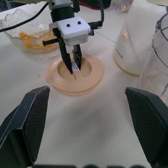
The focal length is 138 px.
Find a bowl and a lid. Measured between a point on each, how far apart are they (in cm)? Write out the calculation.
Bowl: pixel (30, 33), depth ≈ 44.7 cm
Lid: pixel (74, 76), depth ≈ 31.0 cm
Difference across the image ≈ 20.8 cm
Depth difference = 44.7 − 31.0 = 13.7 cm
Straight-line distance = √(difference across the image² + depth difference²) = √(20.8² + 13.7²) = 24.9 cm
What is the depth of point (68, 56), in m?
0.298
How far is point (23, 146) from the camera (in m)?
0.061
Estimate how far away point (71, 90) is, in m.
0.288
